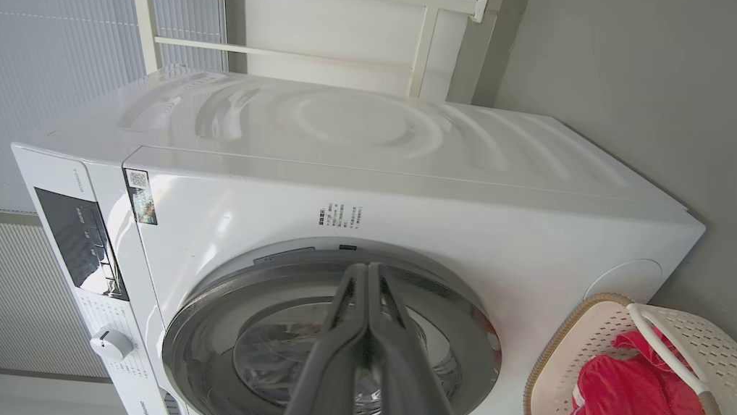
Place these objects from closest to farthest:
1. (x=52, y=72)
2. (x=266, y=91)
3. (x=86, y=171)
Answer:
1. (x=86, y=171)
2. (x=266, y=91)
3. (x=52, y=72)

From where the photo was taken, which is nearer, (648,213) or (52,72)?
(648,213)

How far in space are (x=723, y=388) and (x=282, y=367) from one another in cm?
49.2

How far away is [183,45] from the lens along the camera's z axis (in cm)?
106.4

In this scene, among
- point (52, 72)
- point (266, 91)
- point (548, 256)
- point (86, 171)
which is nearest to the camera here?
point (86, 171)

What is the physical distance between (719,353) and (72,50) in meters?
1.58

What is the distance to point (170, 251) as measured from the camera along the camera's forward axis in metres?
0.40

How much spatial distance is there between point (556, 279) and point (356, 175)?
280 millimetres

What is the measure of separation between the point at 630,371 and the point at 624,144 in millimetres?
353

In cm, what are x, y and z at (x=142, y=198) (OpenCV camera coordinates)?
(-24.0, -1.0, 36.9)

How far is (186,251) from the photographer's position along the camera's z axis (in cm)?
40.4

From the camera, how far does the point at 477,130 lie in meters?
0.56

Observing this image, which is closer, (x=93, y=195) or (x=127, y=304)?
(x=93, y=195)

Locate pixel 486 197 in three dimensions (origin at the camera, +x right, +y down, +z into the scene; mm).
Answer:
(128, -11, 395)

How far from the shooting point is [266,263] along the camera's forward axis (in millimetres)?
372

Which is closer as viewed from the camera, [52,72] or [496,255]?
[496,255]

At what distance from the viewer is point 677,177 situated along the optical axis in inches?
18.79

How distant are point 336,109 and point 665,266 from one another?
1.591 feet

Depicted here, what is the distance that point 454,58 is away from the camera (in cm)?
117.0

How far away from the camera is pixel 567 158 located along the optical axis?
510 millimetres

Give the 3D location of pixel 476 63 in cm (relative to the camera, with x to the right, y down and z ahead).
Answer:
(34.6, -46.4, 116.8)

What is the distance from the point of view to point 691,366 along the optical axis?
307 mm

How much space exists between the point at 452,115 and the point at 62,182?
55.0 centimetres
